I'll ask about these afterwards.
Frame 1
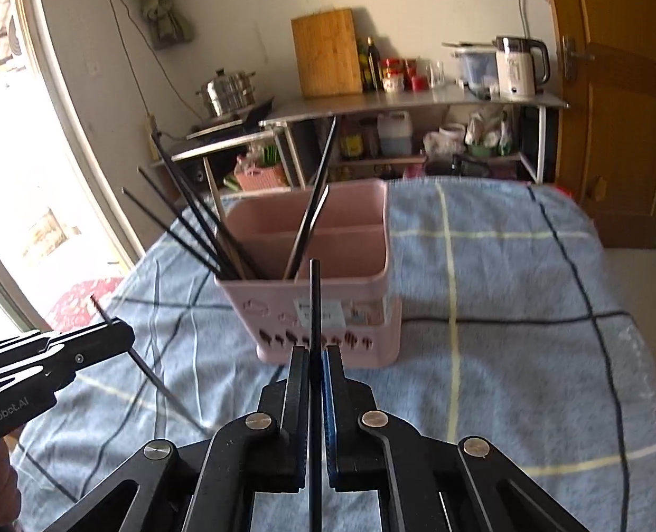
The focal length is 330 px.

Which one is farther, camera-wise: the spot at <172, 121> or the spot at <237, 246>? spot at <172, 121>
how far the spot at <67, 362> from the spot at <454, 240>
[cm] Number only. 42.6
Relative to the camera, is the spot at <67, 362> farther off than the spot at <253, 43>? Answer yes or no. no
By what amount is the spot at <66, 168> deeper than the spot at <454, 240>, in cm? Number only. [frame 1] 73.0
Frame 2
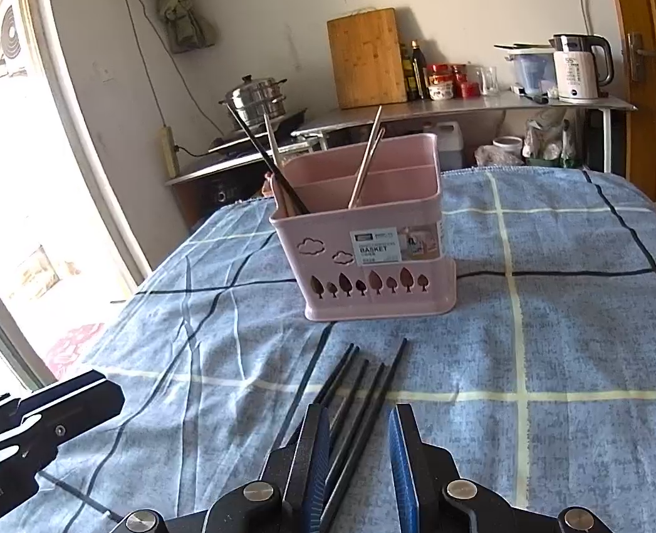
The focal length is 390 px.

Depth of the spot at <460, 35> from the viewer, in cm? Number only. 136.5
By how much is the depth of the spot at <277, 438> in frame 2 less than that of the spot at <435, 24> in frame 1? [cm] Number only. 87.4
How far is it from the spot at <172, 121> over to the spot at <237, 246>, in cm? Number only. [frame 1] 162.7
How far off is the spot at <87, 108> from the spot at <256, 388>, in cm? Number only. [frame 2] 148.7
